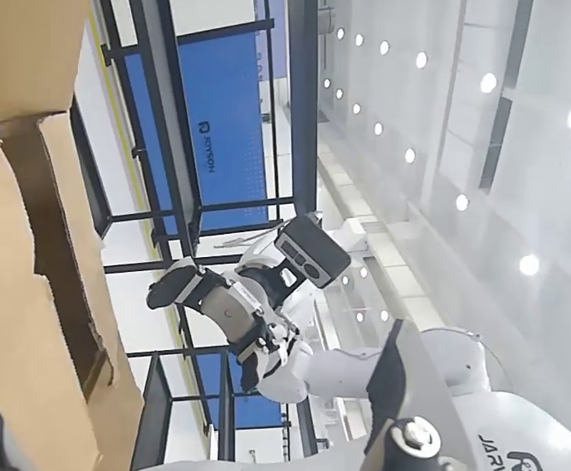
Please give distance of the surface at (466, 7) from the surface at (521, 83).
1.45 meters

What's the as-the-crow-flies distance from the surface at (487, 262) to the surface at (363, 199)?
2.54 meters

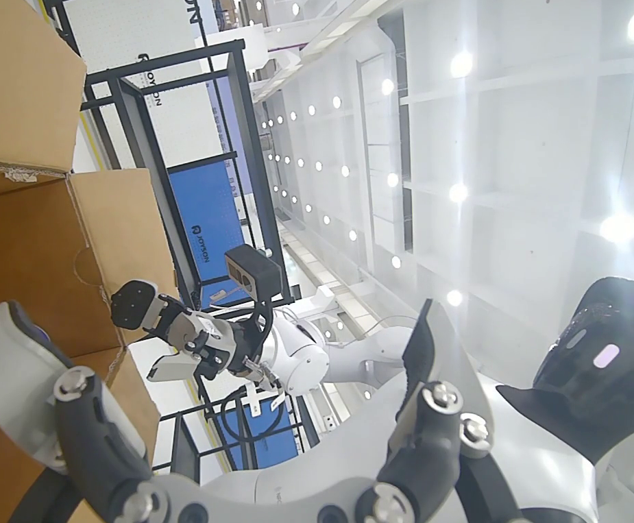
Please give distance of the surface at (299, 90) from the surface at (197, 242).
6.84 meters

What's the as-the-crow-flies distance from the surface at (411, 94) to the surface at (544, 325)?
4.23 meters

